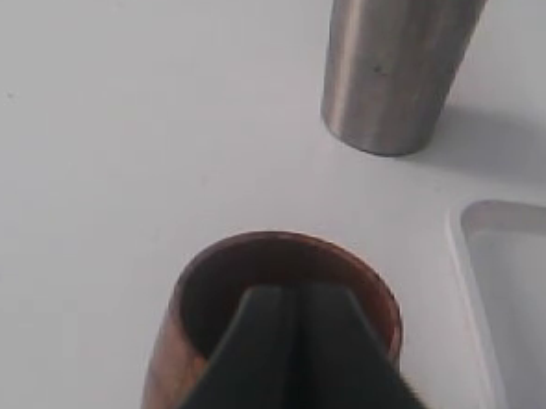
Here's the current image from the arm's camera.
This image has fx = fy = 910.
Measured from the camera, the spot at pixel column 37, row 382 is 331 millimetres away.
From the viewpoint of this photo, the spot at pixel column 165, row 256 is 390 millimetres away.
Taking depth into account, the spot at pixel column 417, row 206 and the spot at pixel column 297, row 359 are 353 millimetres apart.
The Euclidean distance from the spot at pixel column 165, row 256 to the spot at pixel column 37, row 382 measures 80 millimetres.
